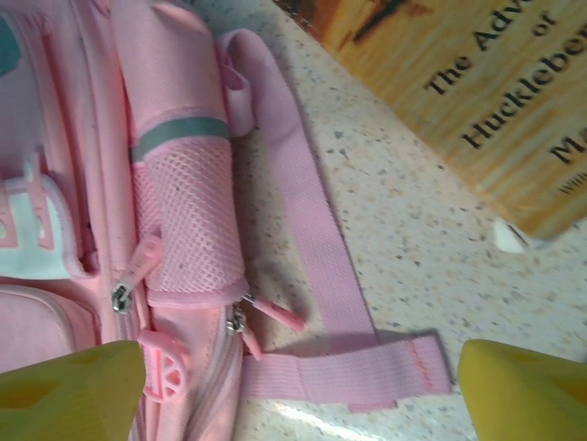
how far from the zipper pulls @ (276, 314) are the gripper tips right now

About 9.1 centimeters.

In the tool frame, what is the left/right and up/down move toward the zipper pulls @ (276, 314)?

1.1 centimeters left and 5.0 centimeters down.

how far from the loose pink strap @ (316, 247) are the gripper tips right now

About 9.4 centimeters.

